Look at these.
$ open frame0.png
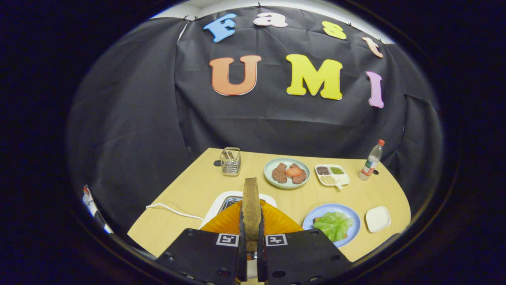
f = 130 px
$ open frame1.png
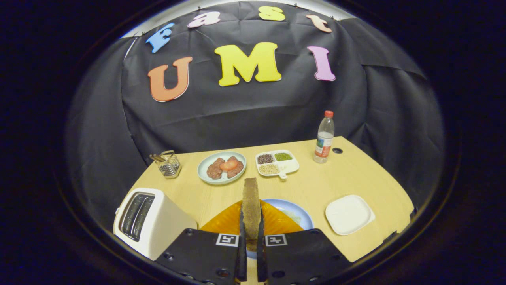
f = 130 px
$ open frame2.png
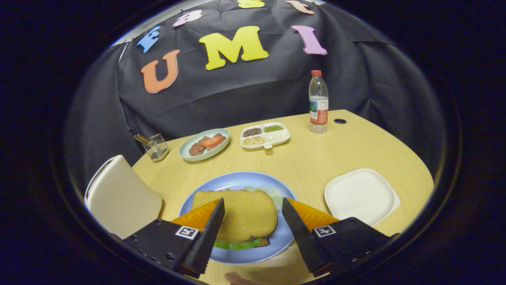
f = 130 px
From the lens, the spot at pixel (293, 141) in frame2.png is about fifteen inches away.
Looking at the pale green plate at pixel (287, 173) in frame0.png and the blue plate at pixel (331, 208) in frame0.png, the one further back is the pale green plate.
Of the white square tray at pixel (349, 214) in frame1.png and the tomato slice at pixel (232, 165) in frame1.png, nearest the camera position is the white square tray.
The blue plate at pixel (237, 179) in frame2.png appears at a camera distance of ten inches.
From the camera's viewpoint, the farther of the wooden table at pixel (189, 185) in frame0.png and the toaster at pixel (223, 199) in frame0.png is the wooden table.
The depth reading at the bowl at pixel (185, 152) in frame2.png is seventeen inches.
